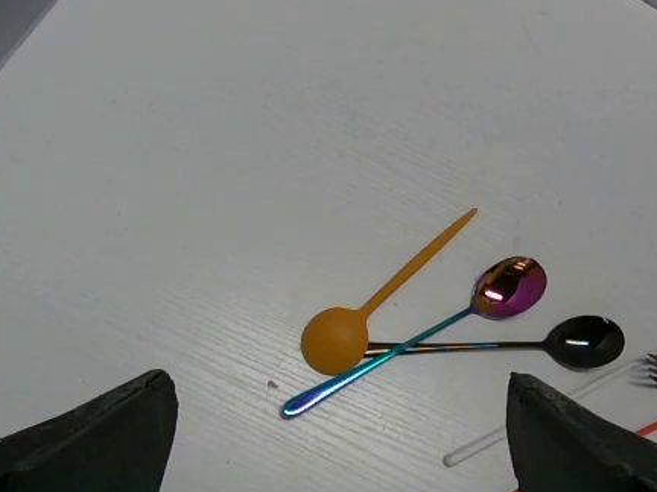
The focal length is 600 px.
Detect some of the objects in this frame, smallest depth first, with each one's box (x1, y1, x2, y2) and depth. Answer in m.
- orange spoon: [301, 208, 478, 375]; 0.384 m
- iridescent metal spoon: [281, 257, 546, 418]; 0.414 m
- black spoon: [365, 316, 625, 369]; 0.423 m

